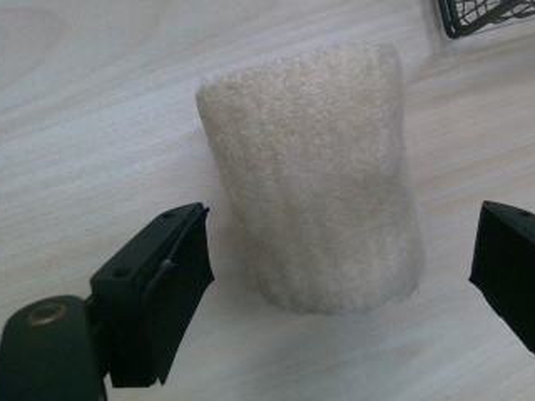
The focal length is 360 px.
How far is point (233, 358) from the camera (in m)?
0.159
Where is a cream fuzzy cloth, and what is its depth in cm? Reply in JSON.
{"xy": [301, 112], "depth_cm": 9.2}
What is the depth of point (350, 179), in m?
0.098
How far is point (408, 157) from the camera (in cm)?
16.8
